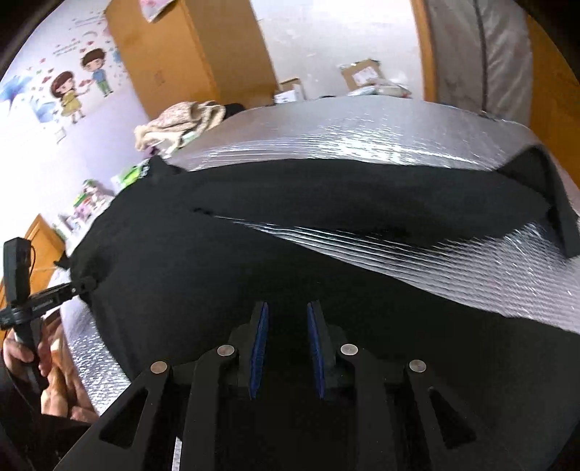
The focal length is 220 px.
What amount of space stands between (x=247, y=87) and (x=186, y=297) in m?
1.341

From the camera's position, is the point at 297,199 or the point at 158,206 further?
the point at 158,206

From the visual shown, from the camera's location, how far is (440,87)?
905 mm

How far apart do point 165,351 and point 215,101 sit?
3.950 ft

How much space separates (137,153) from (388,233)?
1.842 meters

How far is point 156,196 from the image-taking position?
0.299 meters

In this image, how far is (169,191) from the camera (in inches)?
11.48

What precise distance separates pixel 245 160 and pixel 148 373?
12.56 inches

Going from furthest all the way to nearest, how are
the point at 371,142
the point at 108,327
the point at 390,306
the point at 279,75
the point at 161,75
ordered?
the point at 279,75 → the point at 161,75 → the point at 371,142 → the point at 108,327 → the point at 390,306

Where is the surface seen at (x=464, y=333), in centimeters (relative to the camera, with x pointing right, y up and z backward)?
(11.1, -5.4, -10.3)

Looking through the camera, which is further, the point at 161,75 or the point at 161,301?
the point at 161,75

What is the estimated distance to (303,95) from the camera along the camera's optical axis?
1229mm

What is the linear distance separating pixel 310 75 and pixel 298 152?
1286mm

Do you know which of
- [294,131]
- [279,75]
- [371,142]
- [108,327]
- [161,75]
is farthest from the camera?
[279,75]

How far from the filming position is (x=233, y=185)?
0.244m

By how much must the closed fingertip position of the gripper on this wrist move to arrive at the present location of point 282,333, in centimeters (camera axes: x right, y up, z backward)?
(-0.5, -1.8, -0.9)

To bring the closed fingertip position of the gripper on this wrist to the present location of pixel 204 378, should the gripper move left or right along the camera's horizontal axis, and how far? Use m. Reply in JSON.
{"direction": "left", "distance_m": 0.028}

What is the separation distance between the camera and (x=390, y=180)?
19.9 centimetres

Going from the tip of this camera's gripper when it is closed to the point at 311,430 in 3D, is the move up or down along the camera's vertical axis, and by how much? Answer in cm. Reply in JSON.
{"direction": "down", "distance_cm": 6.6}

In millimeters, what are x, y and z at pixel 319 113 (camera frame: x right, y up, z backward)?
(63, 276, -398)

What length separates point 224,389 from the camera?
61 millimetres

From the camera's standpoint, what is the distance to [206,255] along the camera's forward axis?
7.69 inches

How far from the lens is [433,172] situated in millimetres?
200

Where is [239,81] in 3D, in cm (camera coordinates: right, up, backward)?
(-28.2, 94.6, -99.3)

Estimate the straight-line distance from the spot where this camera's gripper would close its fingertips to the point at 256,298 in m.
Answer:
0.038

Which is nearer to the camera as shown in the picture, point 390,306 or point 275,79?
point 390,306

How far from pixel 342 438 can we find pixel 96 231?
0.471m
